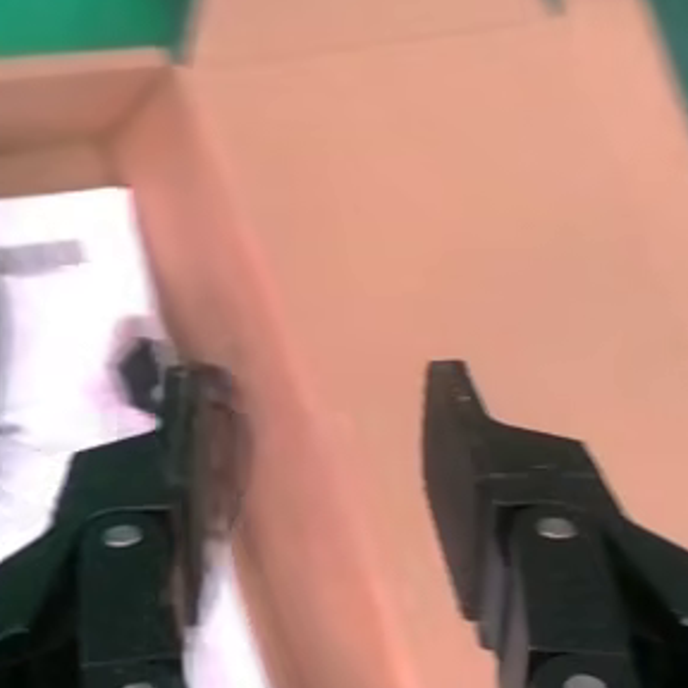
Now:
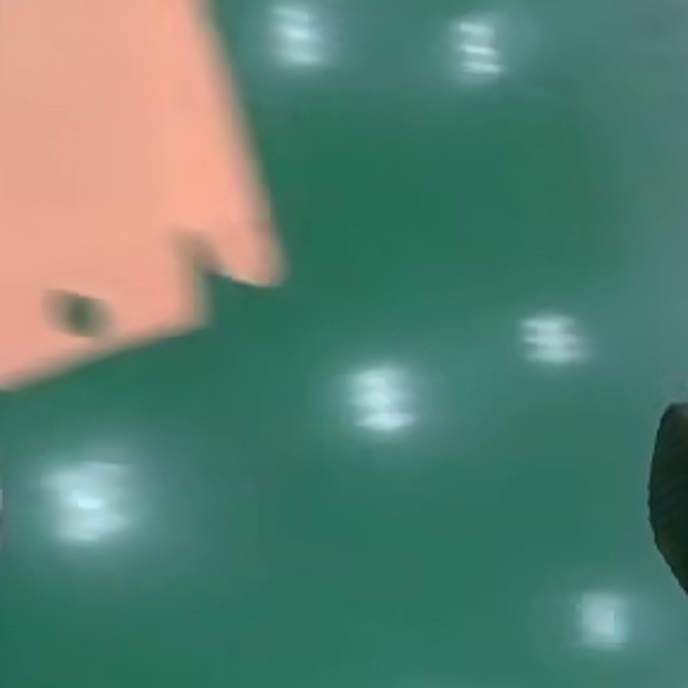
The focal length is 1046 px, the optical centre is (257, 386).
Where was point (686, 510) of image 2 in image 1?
on the gripper
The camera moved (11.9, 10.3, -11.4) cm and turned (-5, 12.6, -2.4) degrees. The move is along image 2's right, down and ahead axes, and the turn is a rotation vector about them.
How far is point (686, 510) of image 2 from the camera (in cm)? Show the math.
Same point in image 1: it moves with the camera, so can't triangulate
Depth ≈ 13.6 cm
